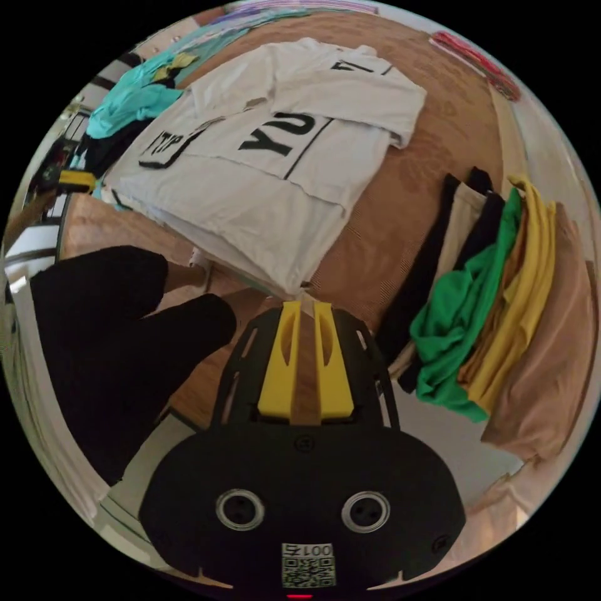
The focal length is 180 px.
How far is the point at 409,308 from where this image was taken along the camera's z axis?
0.764ft

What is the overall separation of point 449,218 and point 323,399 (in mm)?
317

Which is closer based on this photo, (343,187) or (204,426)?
(343,187)

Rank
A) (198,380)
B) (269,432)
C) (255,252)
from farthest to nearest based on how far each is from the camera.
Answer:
(198,380) > (255,252) > (269,432)

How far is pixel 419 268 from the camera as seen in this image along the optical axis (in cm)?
23.0

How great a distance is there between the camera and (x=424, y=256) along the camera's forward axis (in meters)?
0.23

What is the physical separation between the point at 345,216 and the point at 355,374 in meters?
0.22

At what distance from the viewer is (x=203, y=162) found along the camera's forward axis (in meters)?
0.21

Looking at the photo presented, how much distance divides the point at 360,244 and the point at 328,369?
21.4cm

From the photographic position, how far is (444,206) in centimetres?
20.4

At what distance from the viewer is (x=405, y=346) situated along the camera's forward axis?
8.96 inches

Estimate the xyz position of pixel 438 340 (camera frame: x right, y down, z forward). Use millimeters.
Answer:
(158, 38, 166)

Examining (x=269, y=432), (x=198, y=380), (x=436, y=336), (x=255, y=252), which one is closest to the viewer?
(x=269, y=432)

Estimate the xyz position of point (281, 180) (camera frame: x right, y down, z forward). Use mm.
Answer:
(-31, -186, 216)

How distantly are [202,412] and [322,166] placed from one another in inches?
63.57

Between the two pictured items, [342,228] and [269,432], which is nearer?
[269,432]

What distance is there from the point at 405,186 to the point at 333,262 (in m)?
0.18

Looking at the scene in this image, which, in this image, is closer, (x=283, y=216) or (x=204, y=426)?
(x=283, y=216)

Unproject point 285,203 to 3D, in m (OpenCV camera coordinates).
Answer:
(-0.024, -0.147, 0.222)

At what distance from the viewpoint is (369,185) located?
0.720ft

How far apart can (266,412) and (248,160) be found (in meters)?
0.32

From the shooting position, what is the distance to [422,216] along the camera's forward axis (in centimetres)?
21.9

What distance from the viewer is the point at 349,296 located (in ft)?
0.83
